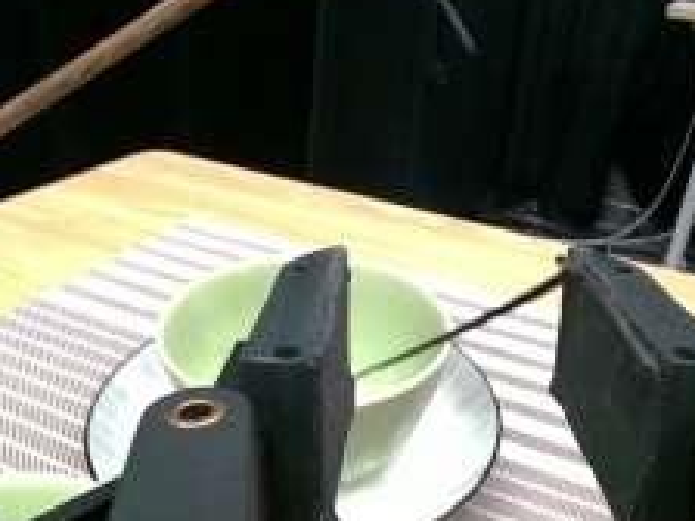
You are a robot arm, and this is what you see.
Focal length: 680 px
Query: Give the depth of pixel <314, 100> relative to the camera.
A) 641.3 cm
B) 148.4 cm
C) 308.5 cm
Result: B
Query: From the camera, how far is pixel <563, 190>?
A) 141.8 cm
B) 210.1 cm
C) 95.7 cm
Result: B
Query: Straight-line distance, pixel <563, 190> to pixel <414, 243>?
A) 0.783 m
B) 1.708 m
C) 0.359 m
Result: B
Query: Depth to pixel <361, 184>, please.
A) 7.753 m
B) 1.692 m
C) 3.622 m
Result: B
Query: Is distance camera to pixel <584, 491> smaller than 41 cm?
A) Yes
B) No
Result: A
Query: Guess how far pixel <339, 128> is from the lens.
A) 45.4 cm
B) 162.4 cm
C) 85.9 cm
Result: B
